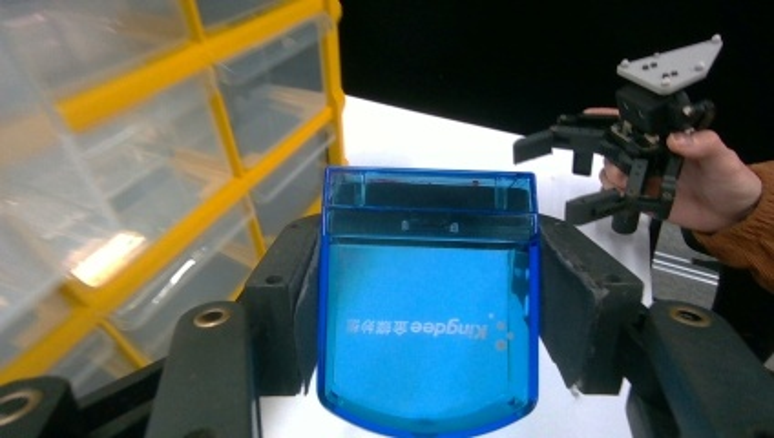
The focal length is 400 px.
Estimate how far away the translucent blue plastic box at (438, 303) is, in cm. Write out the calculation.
Real span ≈ 4.2 cm
Edges: (321, 300), (536, 306)
Apparent span = √((536 − 321)² + (306 − 300)²) = 215 px
Depth = focal length × real span / apparent span = 400 × 4.2 / 215 = 7.8 cm
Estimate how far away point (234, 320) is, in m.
0.06
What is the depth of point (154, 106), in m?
0.20
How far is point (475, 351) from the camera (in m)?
0.08
